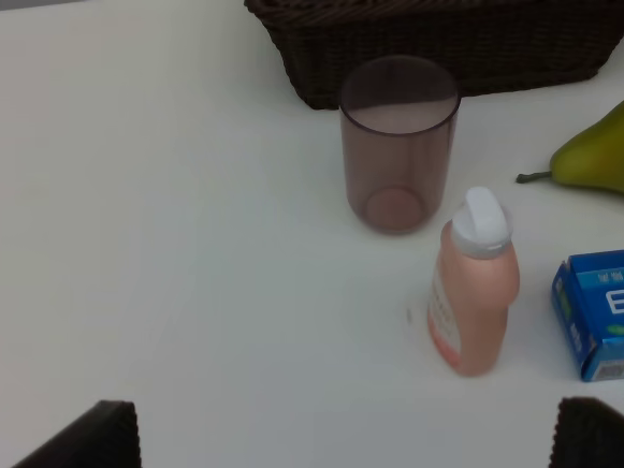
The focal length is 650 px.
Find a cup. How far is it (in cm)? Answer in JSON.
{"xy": [396, 140], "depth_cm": 29.3}
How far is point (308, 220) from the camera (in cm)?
36.6
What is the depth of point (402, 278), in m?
0.34
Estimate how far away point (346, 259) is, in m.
0.35
